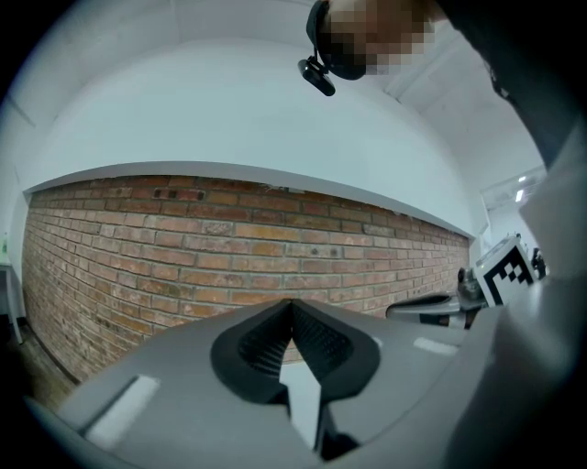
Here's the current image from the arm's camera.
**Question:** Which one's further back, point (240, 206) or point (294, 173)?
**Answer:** Point (240, 206) is the more distant one.

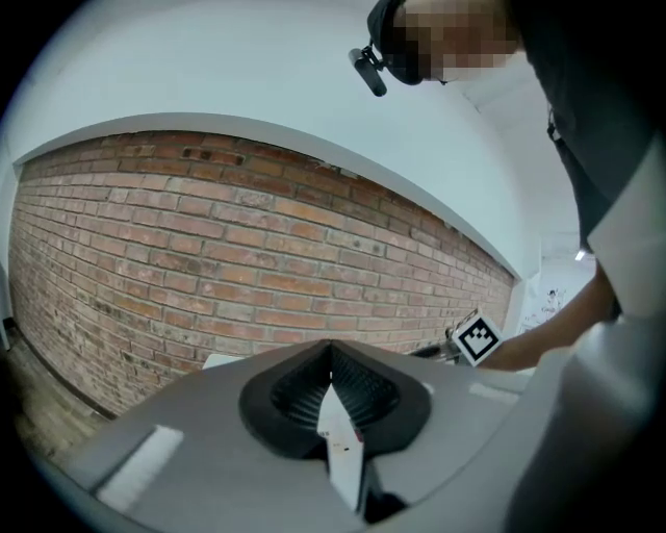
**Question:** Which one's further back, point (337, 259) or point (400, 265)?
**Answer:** Point (400, 265) is the more distant one.

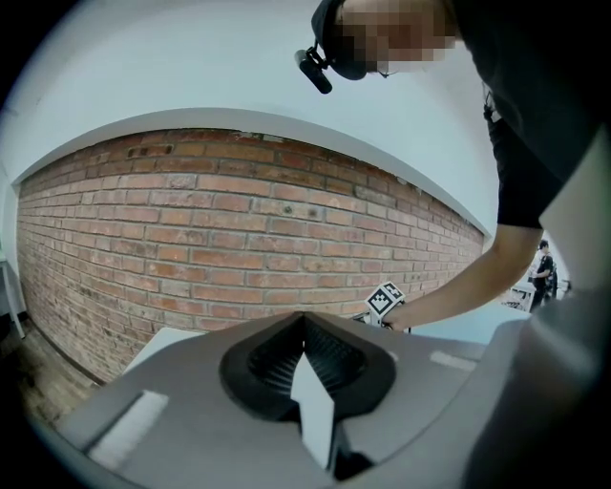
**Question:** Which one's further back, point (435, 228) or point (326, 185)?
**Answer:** Point (435, 228) is the more distant one.

